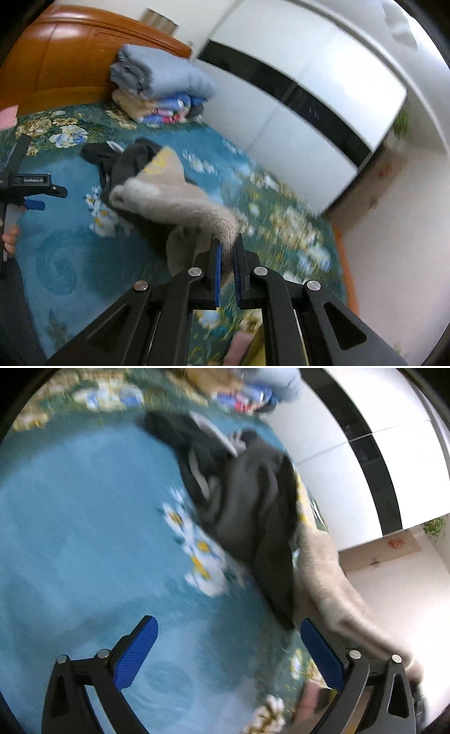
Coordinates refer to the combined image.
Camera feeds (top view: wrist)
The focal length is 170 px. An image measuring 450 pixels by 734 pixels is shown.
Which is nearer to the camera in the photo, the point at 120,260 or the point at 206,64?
the point at 120,260

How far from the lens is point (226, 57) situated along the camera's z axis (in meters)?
1.38

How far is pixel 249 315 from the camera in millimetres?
387

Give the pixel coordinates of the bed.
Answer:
(70,262)

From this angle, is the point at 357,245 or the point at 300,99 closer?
the point at 300,99

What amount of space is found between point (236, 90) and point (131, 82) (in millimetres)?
1097

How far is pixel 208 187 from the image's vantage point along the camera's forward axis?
0.78 meters

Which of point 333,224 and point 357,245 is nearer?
point 357,245

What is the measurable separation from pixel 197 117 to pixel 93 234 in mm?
1253

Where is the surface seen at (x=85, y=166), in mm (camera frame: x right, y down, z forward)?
(-490, -95, 462)

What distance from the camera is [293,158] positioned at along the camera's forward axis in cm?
157.0

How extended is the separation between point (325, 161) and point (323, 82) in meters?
0.80

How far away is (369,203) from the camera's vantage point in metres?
2.19

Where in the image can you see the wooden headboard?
(70, 56)

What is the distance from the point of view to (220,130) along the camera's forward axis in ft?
5.54

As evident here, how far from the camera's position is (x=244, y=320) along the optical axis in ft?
1.21

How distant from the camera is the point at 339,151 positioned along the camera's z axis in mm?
1397

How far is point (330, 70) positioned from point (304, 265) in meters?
1.73

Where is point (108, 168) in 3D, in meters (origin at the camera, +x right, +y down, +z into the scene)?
(-0.384, -0.082, 0.478)
